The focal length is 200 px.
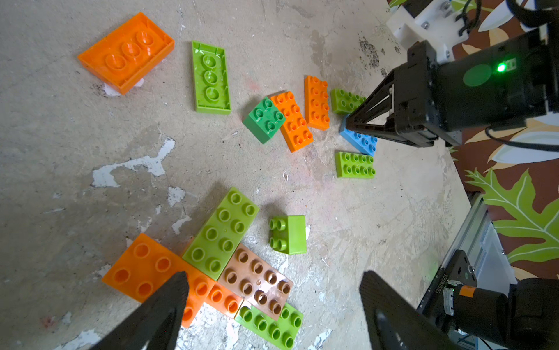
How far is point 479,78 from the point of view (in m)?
0.14

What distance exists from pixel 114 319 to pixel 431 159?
51.7 centimetres

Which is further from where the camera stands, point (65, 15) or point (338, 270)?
point (338, 270)

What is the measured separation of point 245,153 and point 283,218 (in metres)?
0.07

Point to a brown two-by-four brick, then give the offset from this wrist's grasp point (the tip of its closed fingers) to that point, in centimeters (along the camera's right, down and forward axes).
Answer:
(255, 280), offset (-1.9, 3.5, 7.0)

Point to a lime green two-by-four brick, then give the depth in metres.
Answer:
(222, 233), 0.159 metres

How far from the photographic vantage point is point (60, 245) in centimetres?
12.8

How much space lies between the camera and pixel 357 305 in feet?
0.78

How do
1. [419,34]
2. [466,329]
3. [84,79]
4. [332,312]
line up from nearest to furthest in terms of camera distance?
1. [84,79]
2. [419,34]
3. [332,312]
4. [466,329]

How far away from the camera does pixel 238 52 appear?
222 millimetres

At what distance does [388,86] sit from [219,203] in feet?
0.67

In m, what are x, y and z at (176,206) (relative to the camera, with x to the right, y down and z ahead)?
(-0.084, 0.027, 0.164)

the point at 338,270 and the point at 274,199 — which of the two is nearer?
the point at 274,199

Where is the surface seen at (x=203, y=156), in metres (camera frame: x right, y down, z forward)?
(-0.069, -0.013, 0.182)

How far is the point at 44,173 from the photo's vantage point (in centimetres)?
13.0

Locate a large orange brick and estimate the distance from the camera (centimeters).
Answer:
[146, 267], 13.1 centimeters

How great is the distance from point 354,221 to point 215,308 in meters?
0.19

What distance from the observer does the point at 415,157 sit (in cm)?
36.7

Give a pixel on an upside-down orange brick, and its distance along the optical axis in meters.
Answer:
[126,52], 0.156 meters

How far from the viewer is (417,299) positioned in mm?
294

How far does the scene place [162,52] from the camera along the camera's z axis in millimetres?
168

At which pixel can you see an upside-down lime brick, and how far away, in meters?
[210,77], 0.192 meters
